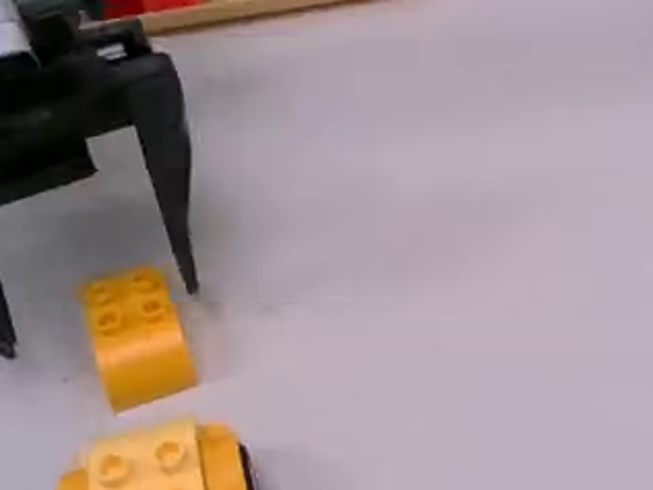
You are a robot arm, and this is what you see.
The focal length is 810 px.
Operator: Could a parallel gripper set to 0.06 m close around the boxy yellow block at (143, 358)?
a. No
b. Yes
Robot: b. Yes
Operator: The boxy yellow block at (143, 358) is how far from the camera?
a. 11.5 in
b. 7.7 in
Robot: a. 11.5 in
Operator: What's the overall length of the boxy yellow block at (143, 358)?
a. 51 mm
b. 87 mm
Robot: a. 51 mm
